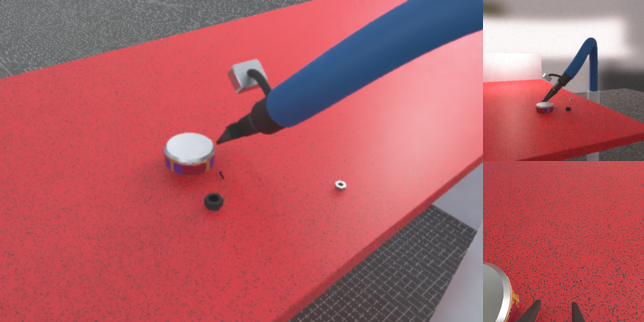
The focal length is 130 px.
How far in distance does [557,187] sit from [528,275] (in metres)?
0.201

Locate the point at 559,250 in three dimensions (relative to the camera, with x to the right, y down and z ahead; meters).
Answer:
(-0.006, 0.012, 0.174)

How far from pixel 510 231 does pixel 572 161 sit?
291mm

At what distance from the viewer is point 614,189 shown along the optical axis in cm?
26.9

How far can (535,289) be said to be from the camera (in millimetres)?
142

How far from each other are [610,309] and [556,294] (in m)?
0.056

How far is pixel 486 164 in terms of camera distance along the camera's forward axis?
357 millimetres

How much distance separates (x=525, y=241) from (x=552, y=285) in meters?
0.077

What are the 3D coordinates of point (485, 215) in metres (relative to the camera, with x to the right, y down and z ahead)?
(-0.133, -0.044, 0.221)

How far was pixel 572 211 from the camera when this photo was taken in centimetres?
22.5

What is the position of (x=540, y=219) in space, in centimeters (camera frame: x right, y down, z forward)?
(-3.8, -3.6, 21.3)

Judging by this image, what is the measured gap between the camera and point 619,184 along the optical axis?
28.2 cm

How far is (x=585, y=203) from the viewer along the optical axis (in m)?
0.240

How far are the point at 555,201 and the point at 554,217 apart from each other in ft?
0.145

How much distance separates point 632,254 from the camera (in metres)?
0.168

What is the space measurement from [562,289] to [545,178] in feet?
0.860

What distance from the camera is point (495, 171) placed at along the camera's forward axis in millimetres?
328

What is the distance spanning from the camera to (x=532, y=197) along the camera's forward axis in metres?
0.254
